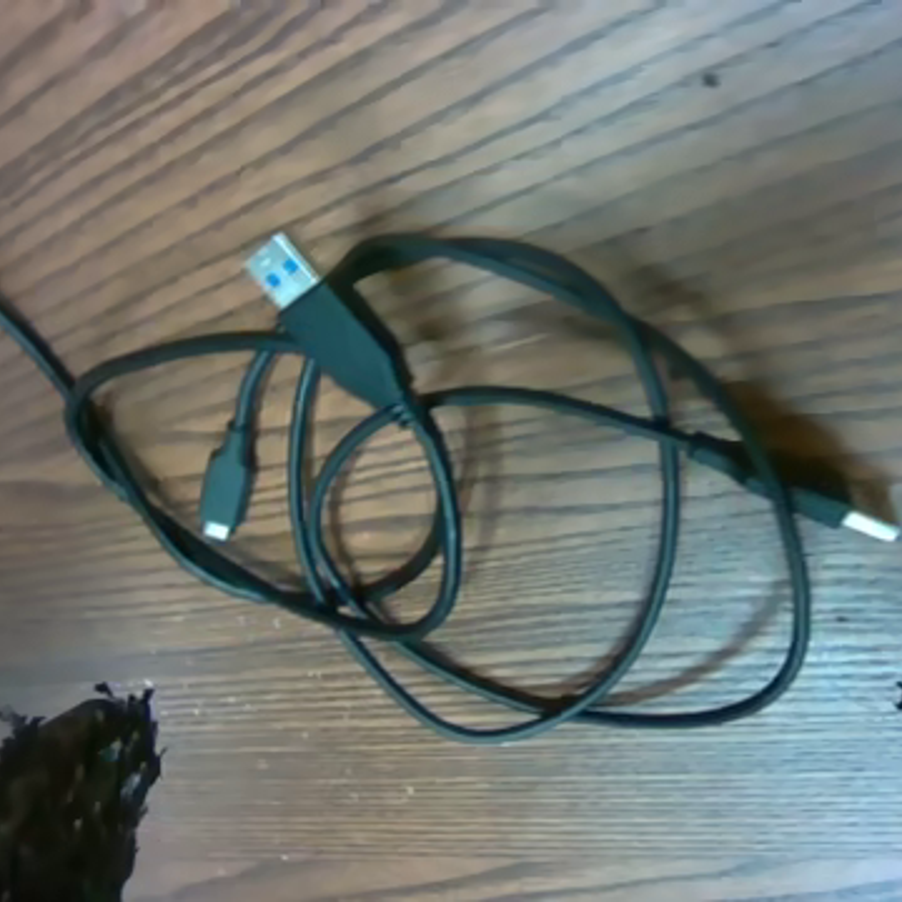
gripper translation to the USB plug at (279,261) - 0.055 m to the left, 0.038 m up and 0.090 m forward.
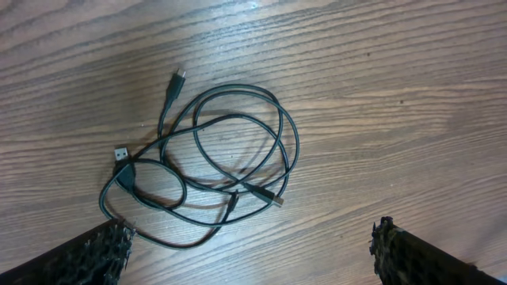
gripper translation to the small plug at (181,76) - 0.072 m to the left, 0.020 m up and 0.185 m forward.
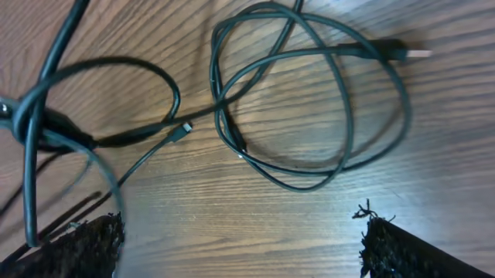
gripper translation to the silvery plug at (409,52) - 0.098 m to the right, 0.056 m up and 0.086 m forward.
